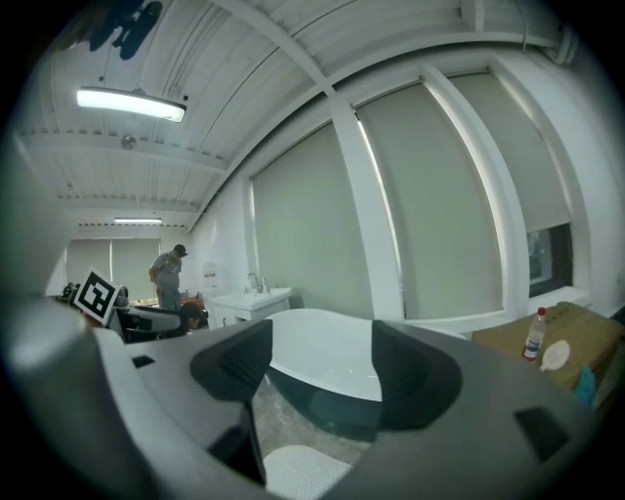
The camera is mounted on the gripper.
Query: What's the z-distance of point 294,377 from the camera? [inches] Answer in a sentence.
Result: Point 294,377 has a depth from the camera of 20.1 inches.
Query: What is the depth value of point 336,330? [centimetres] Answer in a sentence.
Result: From the viewpoint of this photo, point 336,330 is 107.4 centimetres away.
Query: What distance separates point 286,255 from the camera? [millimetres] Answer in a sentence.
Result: The z-distance from the camera to point 286,255 is 1713 millimetres.
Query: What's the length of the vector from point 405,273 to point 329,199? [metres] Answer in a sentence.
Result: Point 405,273 and point 329,199 sit about 0.942 metres from each other.
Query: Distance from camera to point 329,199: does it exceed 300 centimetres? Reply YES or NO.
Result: NO
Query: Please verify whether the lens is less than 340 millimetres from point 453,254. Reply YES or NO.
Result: NO
